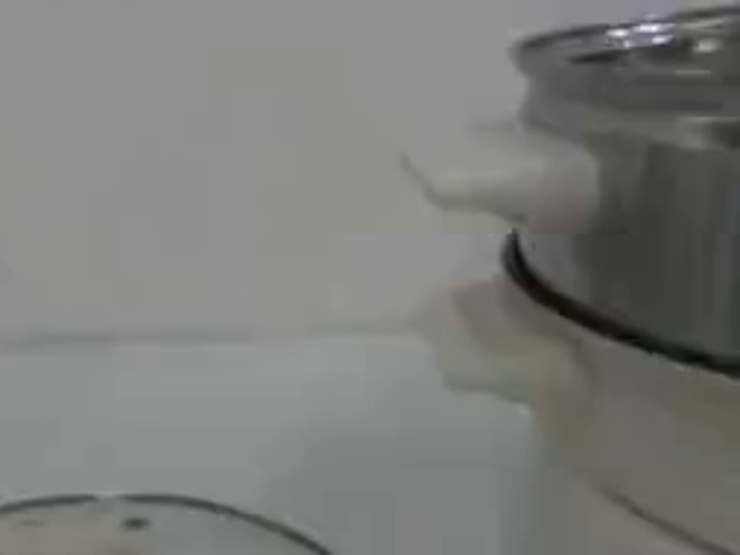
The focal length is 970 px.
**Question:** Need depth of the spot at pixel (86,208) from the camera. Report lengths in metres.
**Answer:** 0.706m

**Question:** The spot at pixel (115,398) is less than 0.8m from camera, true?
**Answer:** yep

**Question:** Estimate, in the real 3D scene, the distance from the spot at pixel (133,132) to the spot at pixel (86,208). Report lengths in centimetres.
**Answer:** 6.8cm

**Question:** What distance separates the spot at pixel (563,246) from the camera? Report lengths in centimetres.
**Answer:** 30.6cm

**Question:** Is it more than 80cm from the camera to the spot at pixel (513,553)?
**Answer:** nope

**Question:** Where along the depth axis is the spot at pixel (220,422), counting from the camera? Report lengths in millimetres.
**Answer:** 594mm

